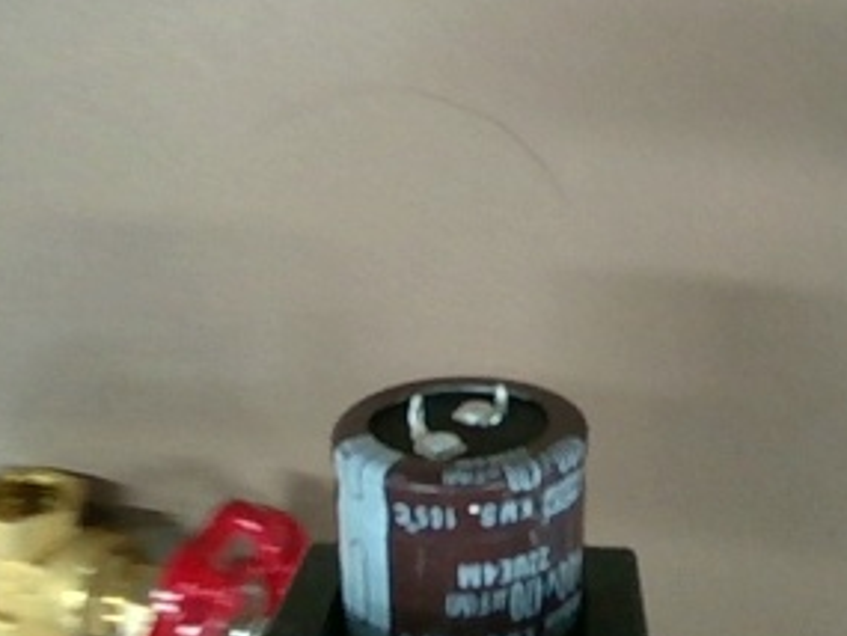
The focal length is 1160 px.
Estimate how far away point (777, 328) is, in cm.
24.2
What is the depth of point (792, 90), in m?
0.23
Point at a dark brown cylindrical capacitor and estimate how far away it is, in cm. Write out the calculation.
Position in the image: (462, 607)
Endpoints: (343, 603), (581, 603)
Size in the image = 581 - 343 = 238 px
Real size: about 2.8 cm
Distance = focal length * real size / size in the image = 1160 * 2.8 / 238 = 13.6 cm
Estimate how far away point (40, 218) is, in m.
0.24
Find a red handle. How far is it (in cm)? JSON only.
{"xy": [221, 583], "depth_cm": 21.9}
